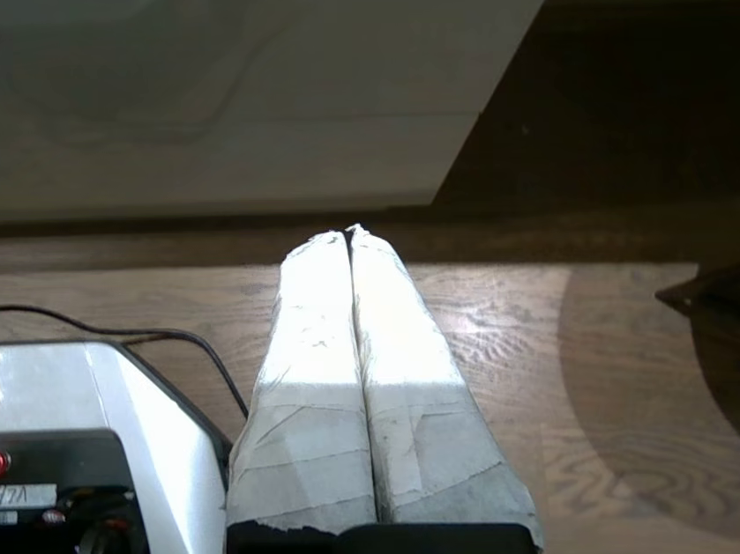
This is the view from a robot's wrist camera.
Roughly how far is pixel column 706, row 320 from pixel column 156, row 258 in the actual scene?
32.9 inches
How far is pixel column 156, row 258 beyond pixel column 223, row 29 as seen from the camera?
16.6 inches
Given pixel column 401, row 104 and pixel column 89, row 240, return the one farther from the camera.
pixel column 89, row 240
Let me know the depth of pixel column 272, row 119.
22.8 inches
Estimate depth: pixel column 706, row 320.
36.0 inches
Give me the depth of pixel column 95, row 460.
21.7 inches
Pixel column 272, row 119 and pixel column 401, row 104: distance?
5.1 inches
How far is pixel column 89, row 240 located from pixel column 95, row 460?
16.8 inches
